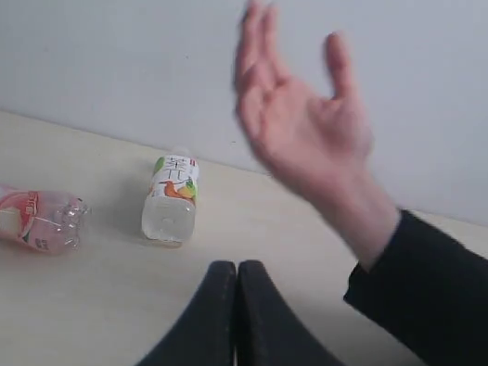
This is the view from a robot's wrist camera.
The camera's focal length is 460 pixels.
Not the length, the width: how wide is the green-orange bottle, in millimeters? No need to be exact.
59
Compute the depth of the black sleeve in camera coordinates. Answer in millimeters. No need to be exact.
315
